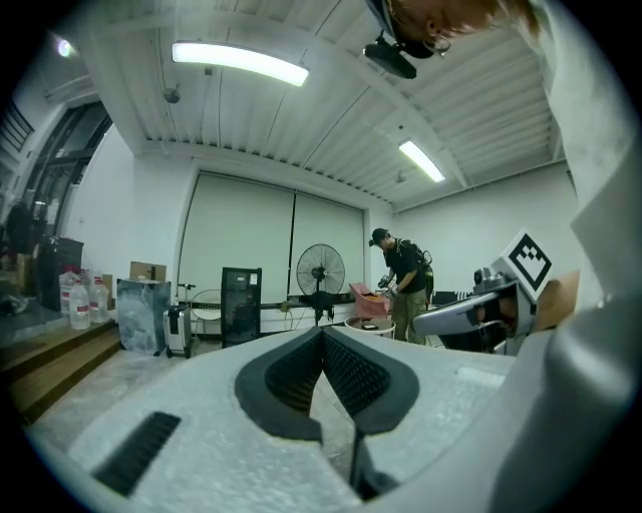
### Report the depth value at the spot at pixel [366, 257].
roughly 3.6 m

### Quick one: depth of the spot at pixel [360, 187]?
roughly 3.4 m

### Has the spot at pixel [205, 263] got more than 2.8 m of space between it and the camera? Yes or no?
no

